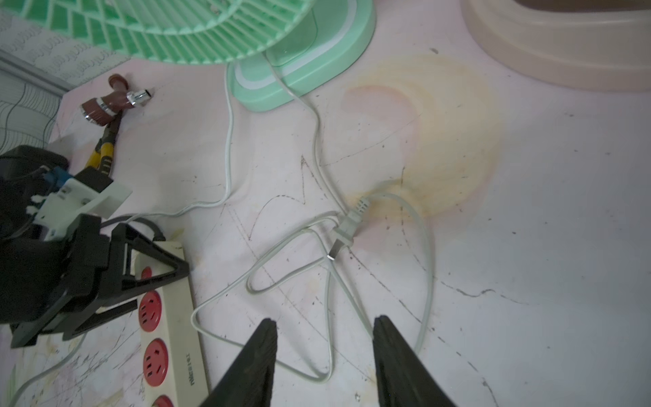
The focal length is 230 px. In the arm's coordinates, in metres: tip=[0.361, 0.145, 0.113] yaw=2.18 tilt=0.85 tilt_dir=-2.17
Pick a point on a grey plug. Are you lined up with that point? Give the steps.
Grey plug: at (347, 226)
Where the gripper would land if it went straight down: (370, 306)
Gap right in the image ≈ -0.013 m
Gap up in the image ≈ 0.059 m
Image right, in the arm's axes = (cos(yaw), sin(yaw)) = (cos(2.18), sin(2.18)) = (-0.572, 0.820)
Image up, in the arm's axes = (-sin(yaw), cos(yaw)) = (-0.820, -0.572)
Move = gap right * image right + gap up * image up = -0.013 * (-0.572, 0.820) + 0.059 * (-0.820, -0.572) = (-0.041, -0.044) m
New position = tip + move = (0.361, 0.145) + (-0.041, -0.044) = (0.320, 0.101) m
Length of the move = sqrt((-0.041)^2 + (-0.044)^2) = 0.060 m
Lined up (within 0.02 m)? 0.060 >= 0.02, so no
